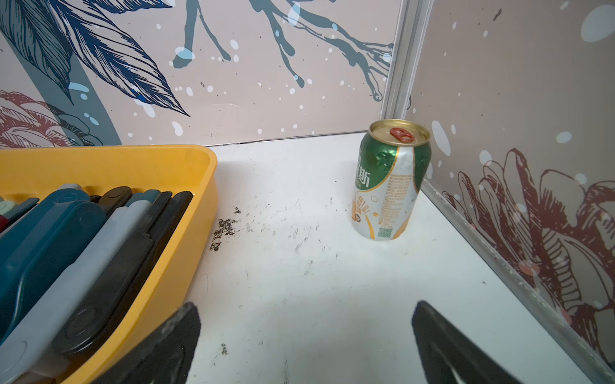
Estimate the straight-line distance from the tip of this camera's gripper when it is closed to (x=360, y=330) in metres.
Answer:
0.117

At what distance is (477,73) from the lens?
0.284 metres

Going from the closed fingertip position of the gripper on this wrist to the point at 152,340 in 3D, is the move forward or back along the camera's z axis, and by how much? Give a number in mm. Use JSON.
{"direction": "back", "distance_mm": 24}

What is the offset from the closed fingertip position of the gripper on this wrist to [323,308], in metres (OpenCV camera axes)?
(0.015, 0.051, 0.101)

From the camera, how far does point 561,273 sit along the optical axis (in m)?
0.224

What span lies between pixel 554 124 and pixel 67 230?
0.447 meters

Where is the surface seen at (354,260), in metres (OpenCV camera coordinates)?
(0.052, 0.071, 0.234)

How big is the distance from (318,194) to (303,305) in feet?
0.501

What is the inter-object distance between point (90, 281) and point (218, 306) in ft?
0.312

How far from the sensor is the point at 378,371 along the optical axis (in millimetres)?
163

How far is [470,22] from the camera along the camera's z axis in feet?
0.942

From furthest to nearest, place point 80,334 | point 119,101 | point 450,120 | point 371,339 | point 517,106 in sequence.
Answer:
point 119,101, point 450,120, point 517,106, point 371,339, point 80,334

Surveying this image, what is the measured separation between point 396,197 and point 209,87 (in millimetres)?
394

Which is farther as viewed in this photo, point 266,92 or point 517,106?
point 266,92

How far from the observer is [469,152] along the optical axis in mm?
310

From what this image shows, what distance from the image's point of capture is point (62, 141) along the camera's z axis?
1.368 ft

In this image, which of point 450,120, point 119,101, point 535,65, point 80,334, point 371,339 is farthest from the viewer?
point 119,101

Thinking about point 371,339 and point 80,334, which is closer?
point 80,334

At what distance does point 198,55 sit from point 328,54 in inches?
9.43

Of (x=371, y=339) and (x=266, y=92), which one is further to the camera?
(x=266, y=92)

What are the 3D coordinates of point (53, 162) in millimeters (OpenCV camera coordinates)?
(-316, -31, 269)

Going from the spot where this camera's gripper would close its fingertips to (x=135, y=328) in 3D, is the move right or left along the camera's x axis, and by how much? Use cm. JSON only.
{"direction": "left", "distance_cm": 9.7}

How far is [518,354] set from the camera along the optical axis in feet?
0.556

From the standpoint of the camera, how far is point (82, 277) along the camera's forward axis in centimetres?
15.9

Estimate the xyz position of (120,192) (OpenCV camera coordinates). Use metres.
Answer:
(-0.233, 0.004, 0.270)

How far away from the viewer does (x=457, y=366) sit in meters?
0.069

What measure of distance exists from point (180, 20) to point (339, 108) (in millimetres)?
320
